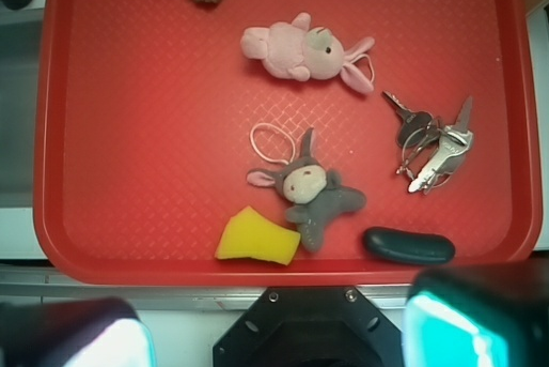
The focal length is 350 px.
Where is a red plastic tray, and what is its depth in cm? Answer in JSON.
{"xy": [151, 149], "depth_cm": 28.1}
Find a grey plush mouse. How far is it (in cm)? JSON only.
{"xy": [309, 190], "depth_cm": 24.3}
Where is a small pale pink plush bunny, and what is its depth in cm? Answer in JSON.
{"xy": [301, 51], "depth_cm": 25.5}
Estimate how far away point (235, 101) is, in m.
0.28
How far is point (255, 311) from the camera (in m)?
0.26
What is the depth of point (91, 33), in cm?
28.5
